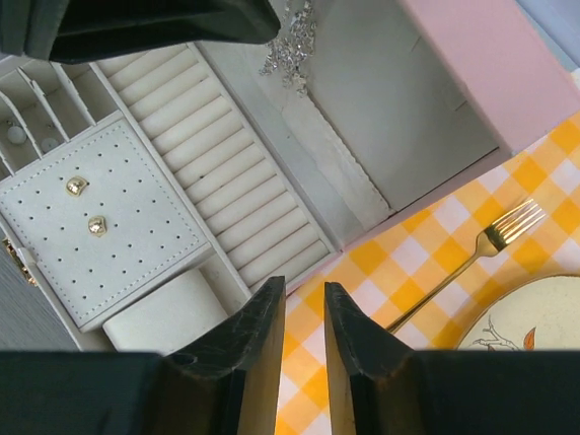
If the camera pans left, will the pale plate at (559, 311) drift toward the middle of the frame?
no
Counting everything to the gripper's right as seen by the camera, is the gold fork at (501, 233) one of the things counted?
yes
